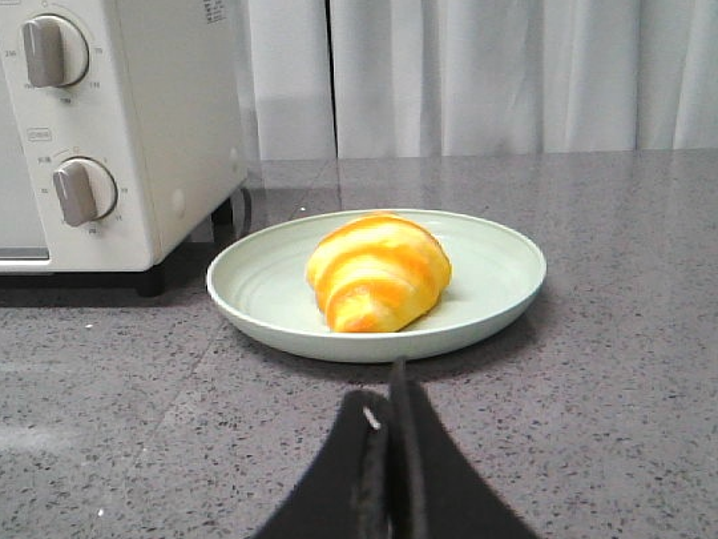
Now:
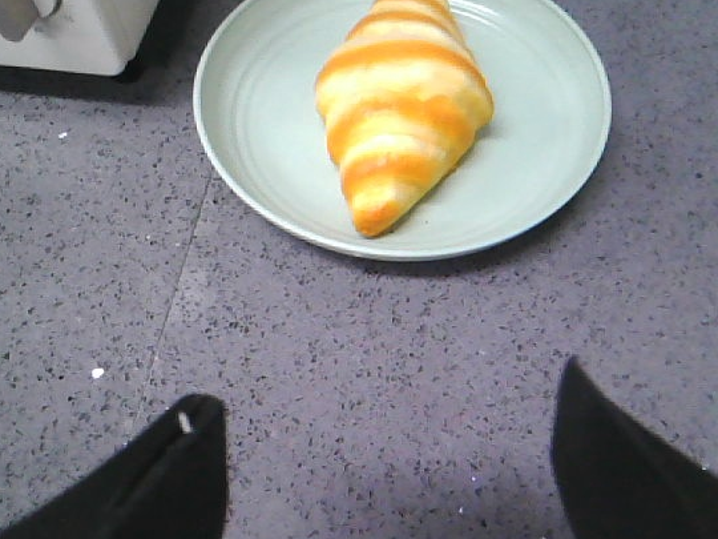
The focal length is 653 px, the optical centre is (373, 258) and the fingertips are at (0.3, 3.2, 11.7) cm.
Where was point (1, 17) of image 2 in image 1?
[70, 205]
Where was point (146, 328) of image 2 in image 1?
[139, 430]
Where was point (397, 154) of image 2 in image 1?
[373, 280]
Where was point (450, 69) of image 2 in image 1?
[410, 229]
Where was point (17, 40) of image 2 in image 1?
[77, 226]
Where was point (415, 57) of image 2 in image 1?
[383, 222]
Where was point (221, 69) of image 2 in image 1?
[231, 271]
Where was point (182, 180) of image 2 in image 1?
[188, 342]
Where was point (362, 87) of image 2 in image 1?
[343, 246]
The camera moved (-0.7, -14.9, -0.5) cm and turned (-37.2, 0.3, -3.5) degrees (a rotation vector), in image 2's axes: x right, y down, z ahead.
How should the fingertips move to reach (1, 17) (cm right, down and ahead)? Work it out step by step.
Same point in image 1: (70, 205)
Lens distortion: small
Without the rotation = (70, 205) rotated by (37.2, -0.3, 3.5) degrees = (-21, -358)
Shift in y = -358 - 17 = -375 px
Pixels from centre = -358 - 258 = -616 px
Depth = (focal length * move down - pixels from centre * move ahead) / shift = (653 * (-14.9) - (-616) * (-0.5)) / (-375) = (-9729.7 - 308) / (-375) = -10037.7 / (-375) = 26.8 cm
Right of the camera ~ -15.1 cm
Down from the camera ~ -9.7 cm
Offset = (right, down, depth) - fingertips = (-15.1, -9.7, 26.8) - (0.3, 3.2, 11.7) = (-15.4, -12.9, 15.1) cm
Is that point where the fingertips would close? no
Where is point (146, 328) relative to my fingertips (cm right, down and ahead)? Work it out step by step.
Same point in image 1: (139, 430)
Lens distortion: small
Without the rotation = (139, 430) rotated by (37.2, -0.3, 3.5) degrees = (126, -28)
Shift in y = -28 - 328 = -356 px
Pixels from centre = -28 - 258 = -286 px
Depth = (focal length * move down - pixels from centre * move ahead) / shift = (653 * (-14.9) - (-286) * (-0.5)) / (-356) = (-9729.7 - 143) / (-356) = -9872.7 / (-356) = 27.7 cm
Right of the camera = (x - centre x) * depth / focal length = (146 - 373) * 27.7 / 653 = -9.6 cm
Down from the camera = (y - centre y) * depth / focal length = (328 - 258) * 27.7 / 653 = 3.0 cm
Offset = (right, down, depth) - fingertips = (-9.6, 3.0, 27.7) - (0.3, 3.2, 11.7) = (-9.9, -0.2, 16.0) cm
Is that point where the fingertips would close? no
